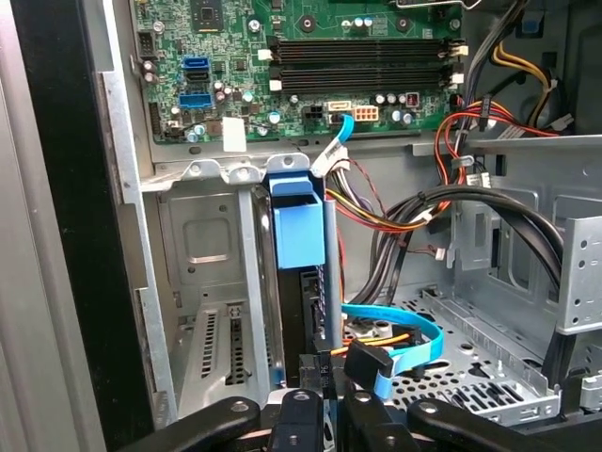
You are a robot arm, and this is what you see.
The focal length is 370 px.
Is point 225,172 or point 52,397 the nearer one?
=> Point 225,172.
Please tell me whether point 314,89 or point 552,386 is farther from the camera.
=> Point 314,89.
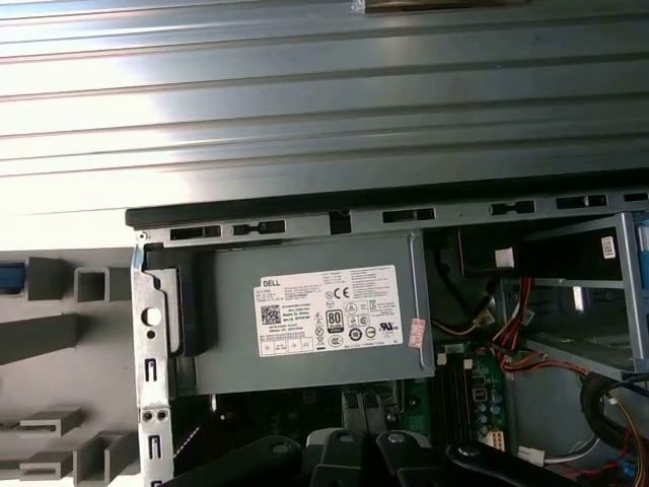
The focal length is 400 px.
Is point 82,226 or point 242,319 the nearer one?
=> Point 242,319.
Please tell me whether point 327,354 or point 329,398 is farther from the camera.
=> Point 329,398.
